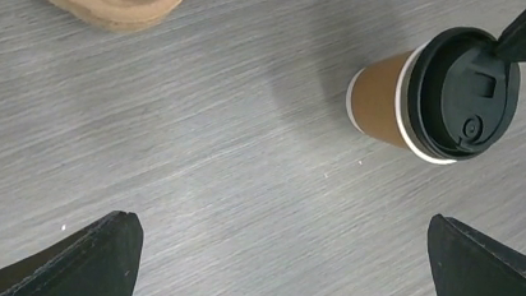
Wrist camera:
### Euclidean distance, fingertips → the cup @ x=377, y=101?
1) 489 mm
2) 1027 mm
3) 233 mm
3

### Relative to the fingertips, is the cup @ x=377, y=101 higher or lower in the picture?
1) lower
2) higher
2

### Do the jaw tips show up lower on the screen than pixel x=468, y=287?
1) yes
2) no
2

